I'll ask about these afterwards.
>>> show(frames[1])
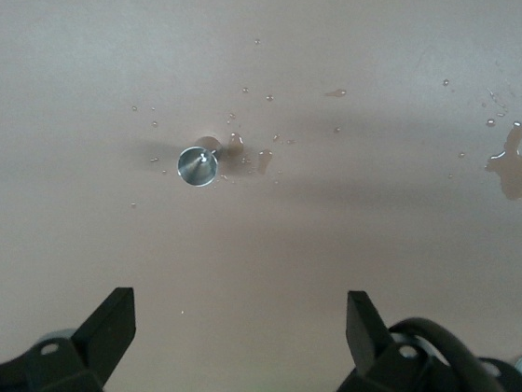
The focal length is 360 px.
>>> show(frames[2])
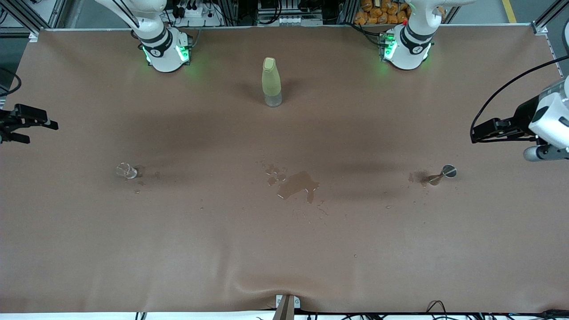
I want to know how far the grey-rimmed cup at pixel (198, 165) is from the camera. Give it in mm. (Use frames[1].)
around 438 millimeters

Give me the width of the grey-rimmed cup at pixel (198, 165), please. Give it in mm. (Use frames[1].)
around 48 millimeters

